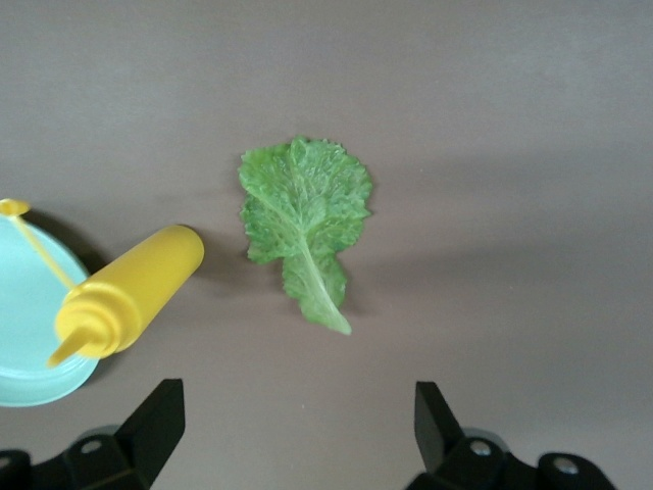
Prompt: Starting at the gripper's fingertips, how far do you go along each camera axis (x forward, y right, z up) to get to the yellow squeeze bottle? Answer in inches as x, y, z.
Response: (2.3, -4.5, 0.9)

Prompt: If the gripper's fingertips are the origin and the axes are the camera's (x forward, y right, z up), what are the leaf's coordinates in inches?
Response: (6.8, -0.4, 3.5)

